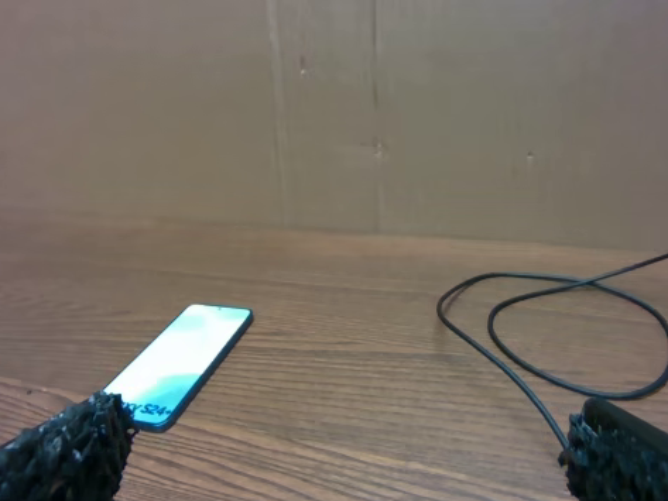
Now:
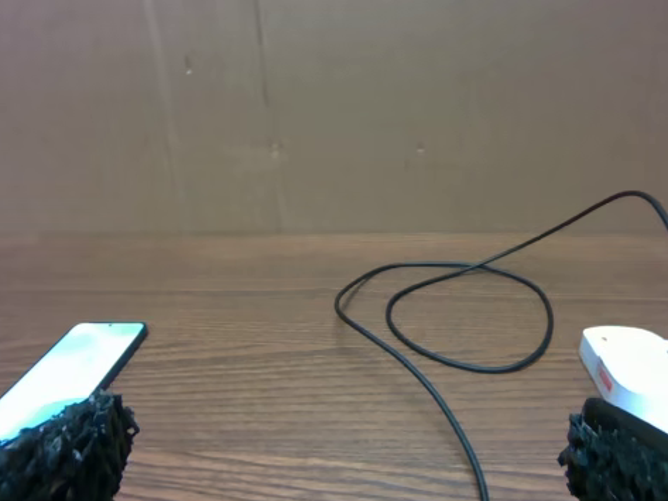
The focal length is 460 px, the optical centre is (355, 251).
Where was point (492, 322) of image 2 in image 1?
[604, 344]
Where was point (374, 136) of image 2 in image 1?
[483, 140]
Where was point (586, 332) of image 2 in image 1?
out of view
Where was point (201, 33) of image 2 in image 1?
[318, 34]
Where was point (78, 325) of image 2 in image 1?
[191, 305]
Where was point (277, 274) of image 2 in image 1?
[375, 273]
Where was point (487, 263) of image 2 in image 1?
[598, 280]
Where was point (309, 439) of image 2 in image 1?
[410, 443]
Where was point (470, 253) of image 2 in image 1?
[579, 268]
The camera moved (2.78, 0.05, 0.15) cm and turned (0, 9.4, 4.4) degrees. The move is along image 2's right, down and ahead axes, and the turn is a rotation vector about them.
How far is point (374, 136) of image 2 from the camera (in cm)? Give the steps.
In image 1: (483, 140)
Lens distortion: small
Corrected for the turn = (483, 140) rotated by (0, -9.4, -4.4) degrees = (396, 137)
Disparity in x = 396 - 374 = 22 px
Pixels from centre = 396 - 355 = 41 px
Depth = (focal length · move right - pixels from centre · move ahead) / disparity = (460 · 2.78 - 41 · 0.15) / 22 = (1278.8 - 6.15) / 22 = 1272.65 / 22 = 57.8 cm
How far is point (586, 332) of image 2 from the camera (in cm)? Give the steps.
In image 1: out of view, so can't triangulate
Depth ≈ 36.9 cm
